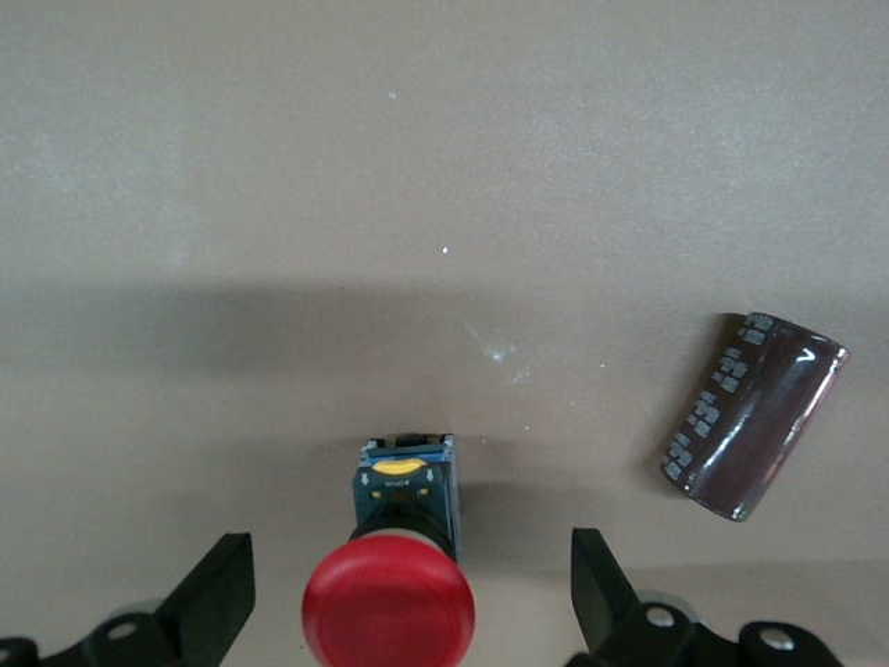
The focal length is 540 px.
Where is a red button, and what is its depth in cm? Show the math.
Position in the image: (386, 600)
Edges: (303, 600), (472, 600)
Size in the image = 472 − 303 = 169 px
True size ≈ 3.7 cm
Depth = focal length × true size ÷ size in the image = 540 × 3.7 ÷ 169 = 11.8 cm
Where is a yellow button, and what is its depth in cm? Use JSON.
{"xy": [406, 466], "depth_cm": 15.1}
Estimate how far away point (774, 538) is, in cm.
19.4
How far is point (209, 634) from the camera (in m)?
0.123
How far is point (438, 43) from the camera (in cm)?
16.5
